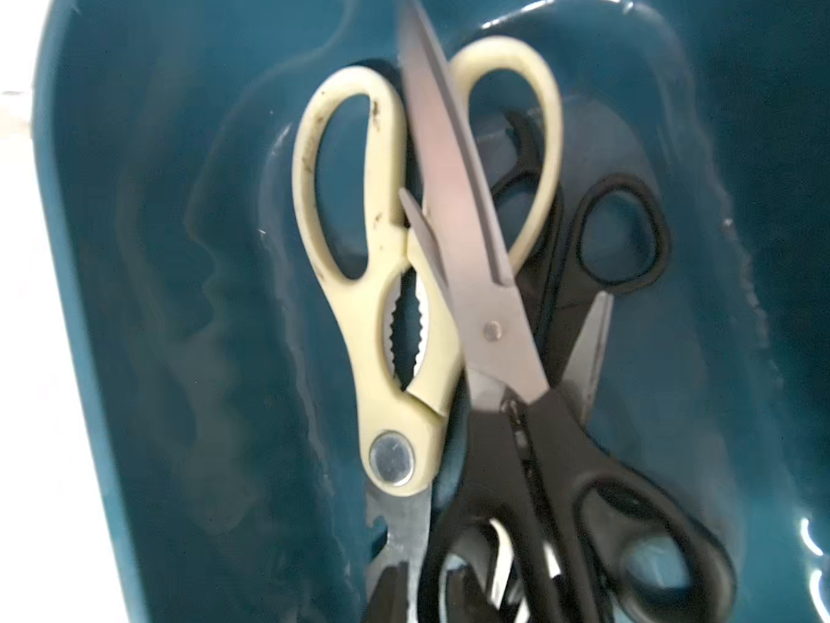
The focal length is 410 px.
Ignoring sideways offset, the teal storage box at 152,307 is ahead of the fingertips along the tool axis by 3 centimetres.
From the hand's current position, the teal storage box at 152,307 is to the left.
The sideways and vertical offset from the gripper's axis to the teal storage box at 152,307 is 6 centimetres left and 5 centimetres up.
